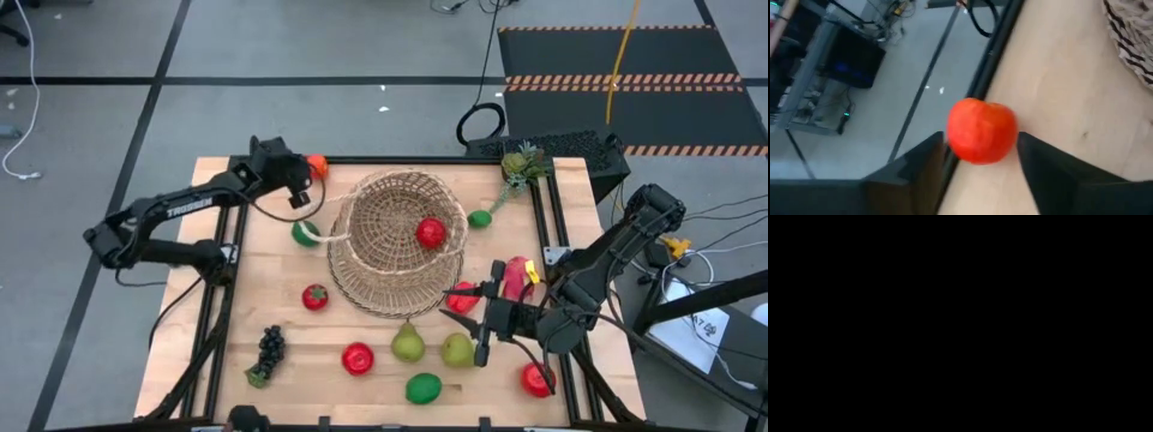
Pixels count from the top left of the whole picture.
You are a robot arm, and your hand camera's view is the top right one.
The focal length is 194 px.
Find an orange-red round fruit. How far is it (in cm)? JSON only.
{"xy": [981, 130], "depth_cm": 17.4}
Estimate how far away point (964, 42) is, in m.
1.473
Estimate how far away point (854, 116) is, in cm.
201.7
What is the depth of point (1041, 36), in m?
0.242
